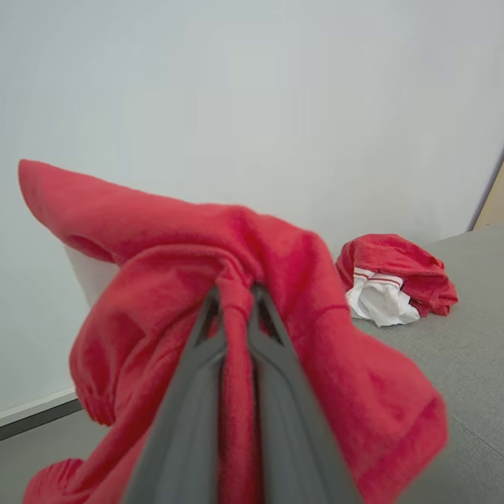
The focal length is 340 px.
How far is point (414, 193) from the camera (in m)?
1.13
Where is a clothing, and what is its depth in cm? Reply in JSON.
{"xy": [383, 254], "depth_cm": 54.4}
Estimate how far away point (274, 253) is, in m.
0.10
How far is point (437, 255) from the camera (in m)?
0.74
